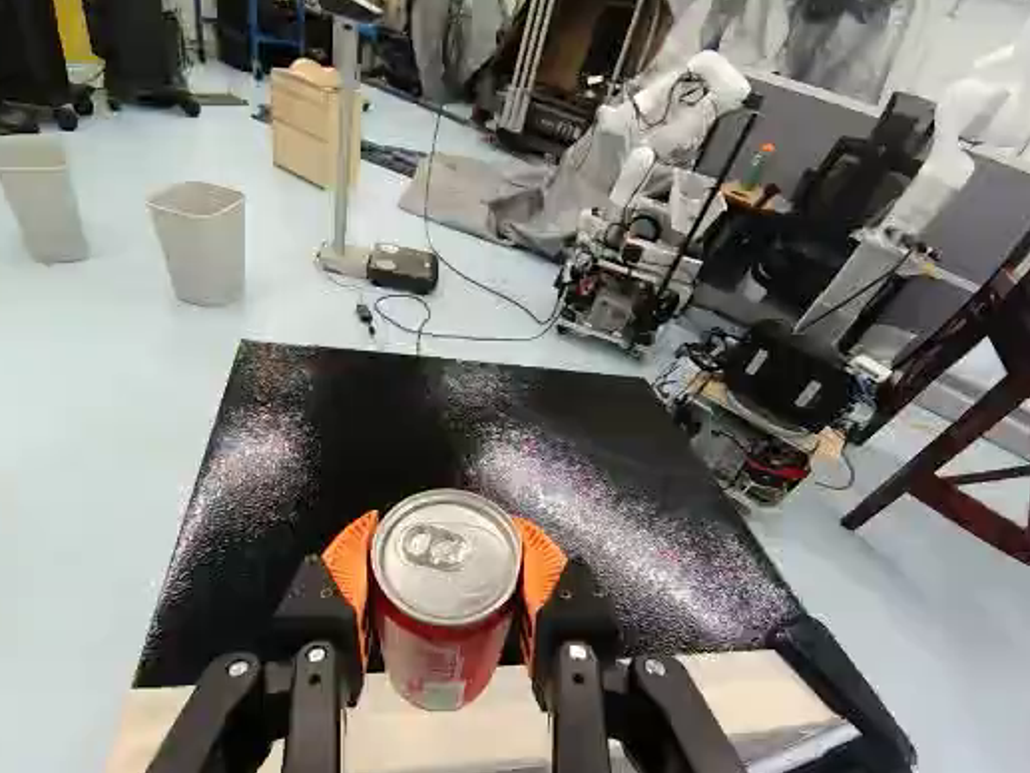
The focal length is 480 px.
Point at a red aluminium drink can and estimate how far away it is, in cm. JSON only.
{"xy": [447, 546], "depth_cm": 16.3}
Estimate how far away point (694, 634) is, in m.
0.34
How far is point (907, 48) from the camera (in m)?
2.52
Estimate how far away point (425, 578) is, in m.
0.15
